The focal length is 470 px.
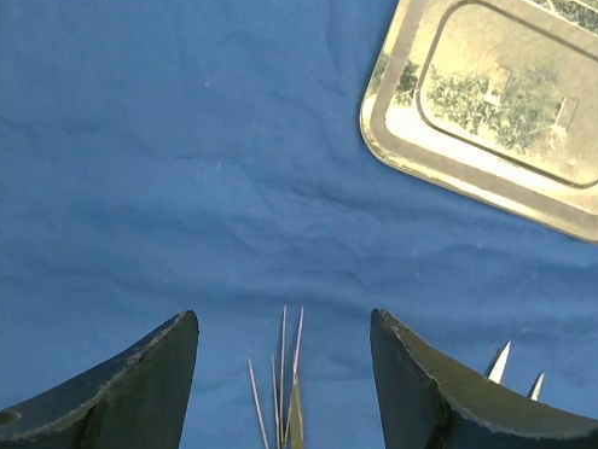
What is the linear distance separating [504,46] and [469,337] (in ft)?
0.71

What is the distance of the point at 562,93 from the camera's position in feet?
1.13

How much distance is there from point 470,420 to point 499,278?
318mm

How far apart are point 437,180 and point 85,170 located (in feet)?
0.79

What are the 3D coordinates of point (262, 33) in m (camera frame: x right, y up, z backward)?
(-0.023, 0.123, -0.306)

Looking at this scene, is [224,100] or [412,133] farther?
[412,133]

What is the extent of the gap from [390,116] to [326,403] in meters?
0.22

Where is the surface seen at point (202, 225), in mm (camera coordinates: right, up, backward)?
(-65, -1, -318)

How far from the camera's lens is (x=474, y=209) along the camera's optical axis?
34.8 cm

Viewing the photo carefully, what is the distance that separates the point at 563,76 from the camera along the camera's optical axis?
341 millimetres

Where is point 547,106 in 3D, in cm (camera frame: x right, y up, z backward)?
(18.4, 8.7, -34.3)

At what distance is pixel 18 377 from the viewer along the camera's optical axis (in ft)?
1.05

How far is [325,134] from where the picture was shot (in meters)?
0.32

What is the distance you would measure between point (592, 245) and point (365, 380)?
0.693 ft

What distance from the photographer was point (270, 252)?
32.7 centimetres

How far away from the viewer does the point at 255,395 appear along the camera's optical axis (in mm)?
346

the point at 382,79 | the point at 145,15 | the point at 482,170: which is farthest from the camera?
the point at 482,170

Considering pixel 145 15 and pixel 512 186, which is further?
pixel 512 186

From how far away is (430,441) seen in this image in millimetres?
80

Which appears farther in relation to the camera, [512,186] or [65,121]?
[512,186]

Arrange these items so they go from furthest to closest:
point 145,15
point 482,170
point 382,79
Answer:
point 482,170
point 382,79
point 145,15

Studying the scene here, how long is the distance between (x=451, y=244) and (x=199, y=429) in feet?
0.76

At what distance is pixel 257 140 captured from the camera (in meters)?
0.32
